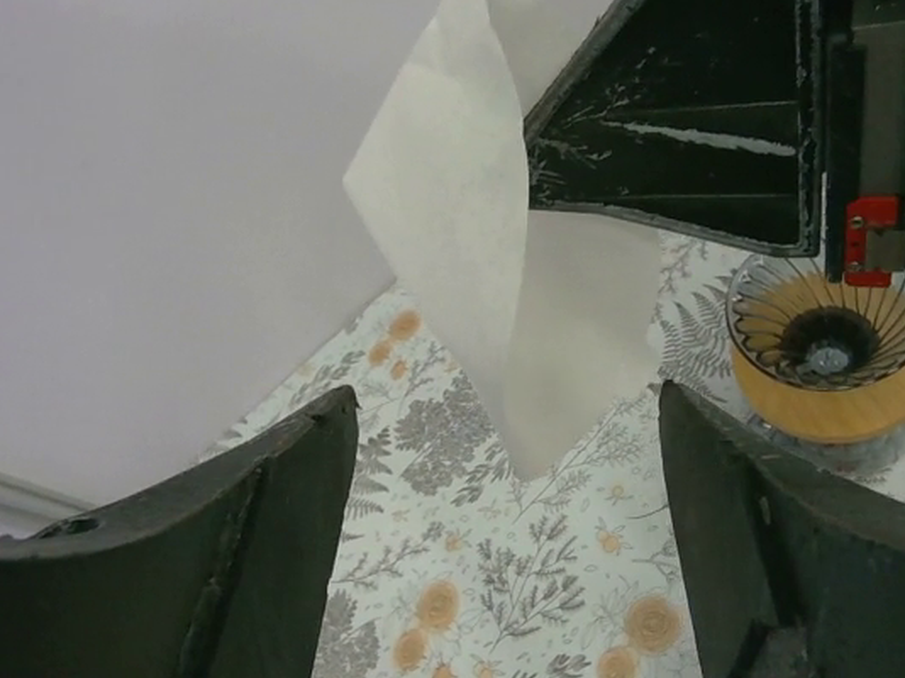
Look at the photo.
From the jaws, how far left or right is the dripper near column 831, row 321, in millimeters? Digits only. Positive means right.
208
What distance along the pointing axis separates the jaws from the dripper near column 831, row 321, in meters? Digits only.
0.195
